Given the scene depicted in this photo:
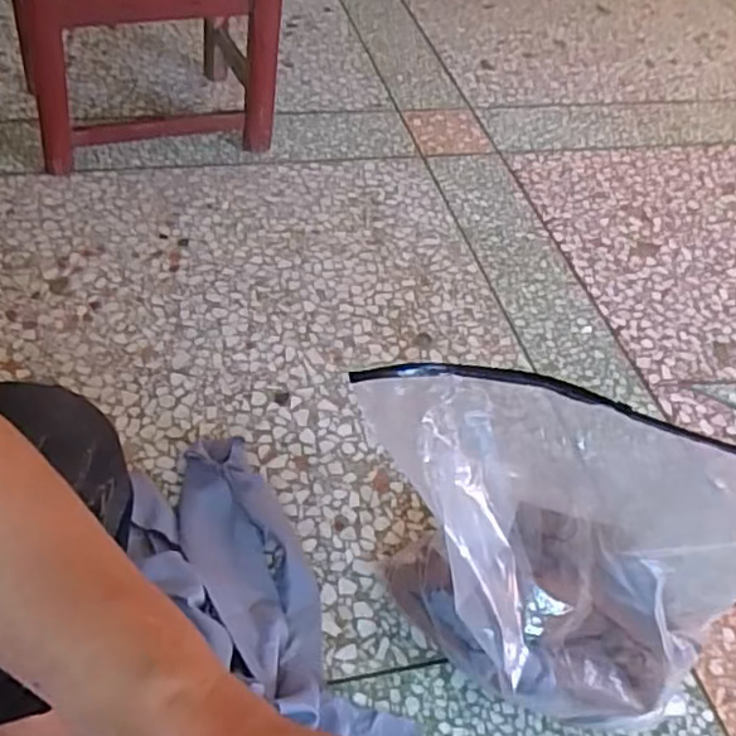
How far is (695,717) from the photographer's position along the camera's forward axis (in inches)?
32.15

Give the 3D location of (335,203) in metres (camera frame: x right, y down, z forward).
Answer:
(-0.054, -0.271, 1.231)

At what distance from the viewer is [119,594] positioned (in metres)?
0.289

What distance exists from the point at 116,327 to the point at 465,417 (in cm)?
55.3

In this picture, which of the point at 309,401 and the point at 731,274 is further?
the point at 731,274

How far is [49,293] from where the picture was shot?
101.0cm

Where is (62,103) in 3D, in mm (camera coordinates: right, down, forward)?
(-455, -393, 1075)

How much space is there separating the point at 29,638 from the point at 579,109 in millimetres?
1489

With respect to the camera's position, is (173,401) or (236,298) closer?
(173,401)

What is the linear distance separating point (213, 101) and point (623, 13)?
3.534ft

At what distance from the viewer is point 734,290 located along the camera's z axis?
1251mm

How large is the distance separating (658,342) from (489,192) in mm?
377

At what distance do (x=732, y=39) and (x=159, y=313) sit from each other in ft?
5.102

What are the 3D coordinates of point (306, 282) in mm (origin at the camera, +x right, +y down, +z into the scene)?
(-91, -126, 1105)

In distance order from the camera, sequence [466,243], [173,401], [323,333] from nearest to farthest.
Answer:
[173,401] < [323,333] < [466,243]

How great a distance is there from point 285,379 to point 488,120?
753 millimetres

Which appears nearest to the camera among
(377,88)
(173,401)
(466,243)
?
(173,401)

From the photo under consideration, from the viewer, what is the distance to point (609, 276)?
1232 millimetres

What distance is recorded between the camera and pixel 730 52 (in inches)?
69.60

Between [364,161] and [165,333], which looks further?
[364,161]

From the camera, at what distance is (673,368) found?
44.29 inches

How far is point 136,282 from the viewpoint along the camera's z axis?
3.433ft

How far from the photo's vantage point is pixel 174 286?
1.056 meters
